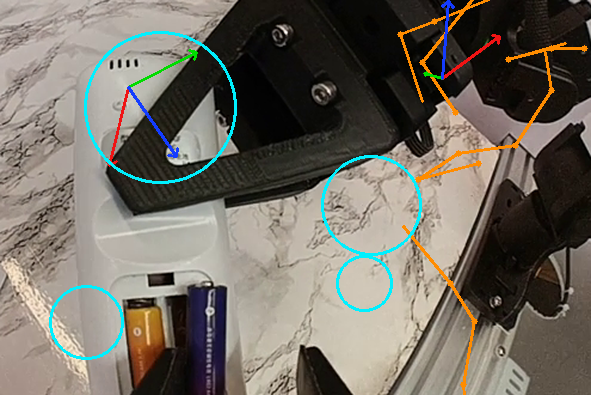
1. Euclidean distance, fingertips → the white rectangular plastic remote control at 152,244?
3.9 cm
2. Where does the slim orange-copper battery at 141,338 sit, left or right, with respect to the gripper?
left
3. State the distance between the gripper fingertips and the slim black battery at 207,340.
1.3 cm
